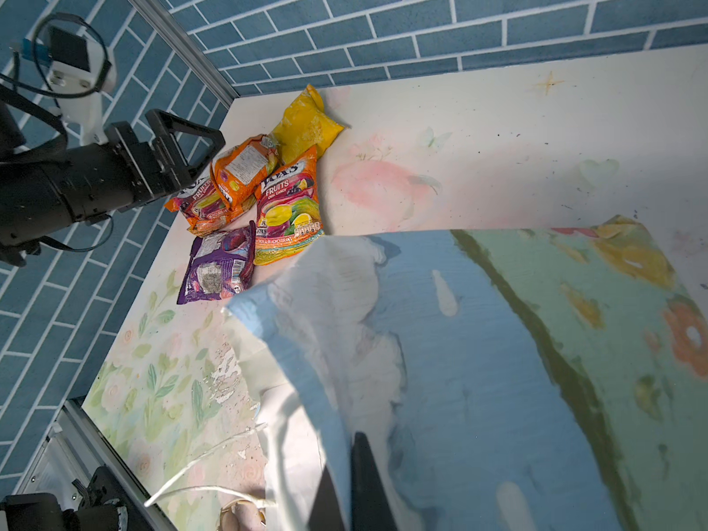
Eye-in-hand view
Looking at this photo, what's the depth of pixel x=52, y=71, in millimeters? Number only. 254
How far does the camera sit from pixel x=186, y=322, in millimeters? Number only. 517
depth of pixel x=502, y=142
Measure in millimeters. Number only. 393
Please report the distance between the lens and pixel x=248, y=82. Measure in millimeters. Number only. 682
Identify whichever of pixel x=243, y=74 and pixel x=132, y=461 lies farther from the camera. pixel x=243, y=74
